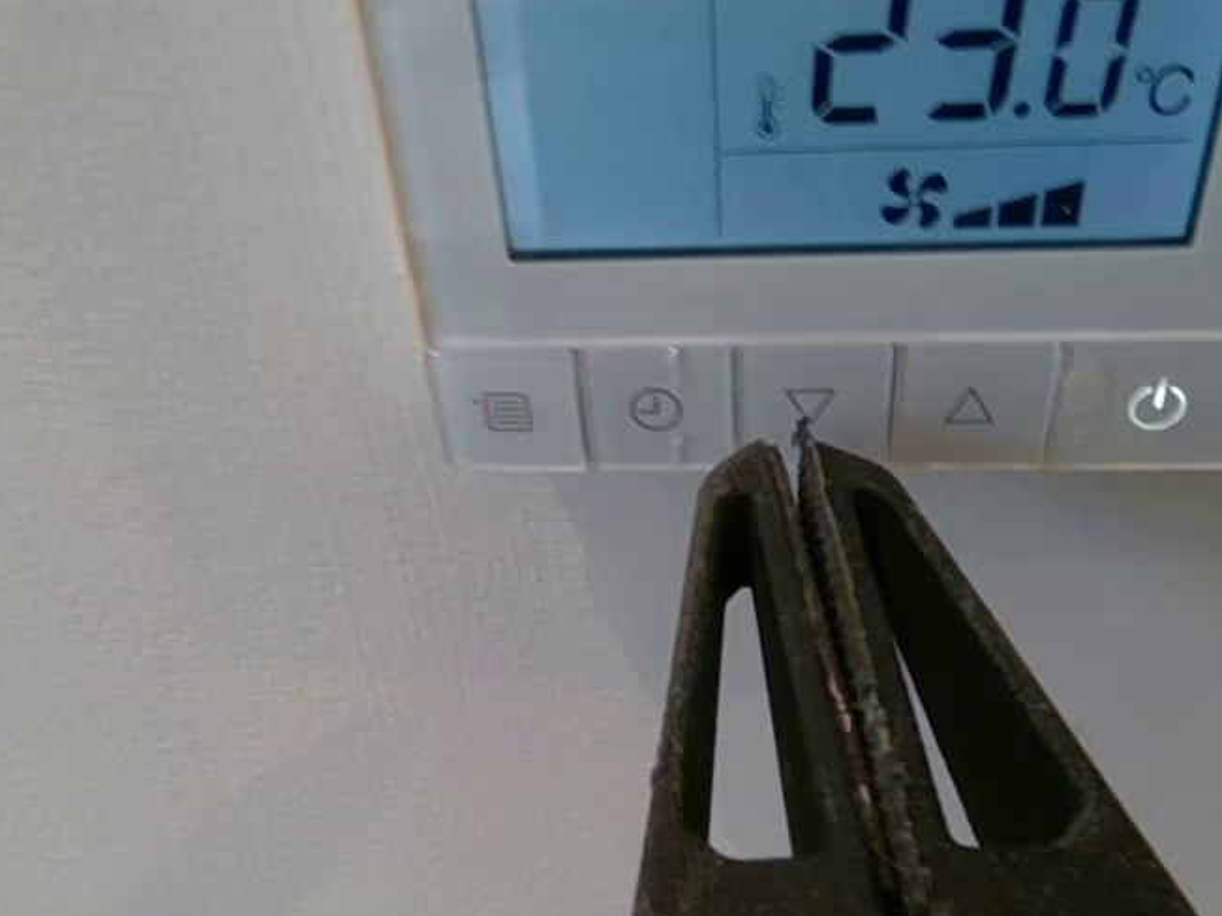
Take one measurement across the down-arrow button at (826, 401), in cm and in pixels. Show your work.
Real span ≈ 1.6 cm
Edges: (736, 401), (890, 401)
Span in the image = 890 - 736 = 154 px
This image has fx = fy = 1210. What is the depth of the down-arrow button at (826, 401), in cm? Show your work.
Distance = focal length × real span / span in the image = 1210 × 1.6 / 154 = 12.6 cm
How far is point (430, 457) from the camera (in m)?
0.156
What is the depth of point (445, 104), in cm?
11.1
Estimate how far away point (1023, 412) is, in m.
0.123
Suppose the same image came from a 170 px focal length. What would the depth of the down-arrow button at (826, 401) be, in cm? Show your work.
Distance = focal length × real span / span in the image = 170 × 1.6 / 154 = 1.8 cm
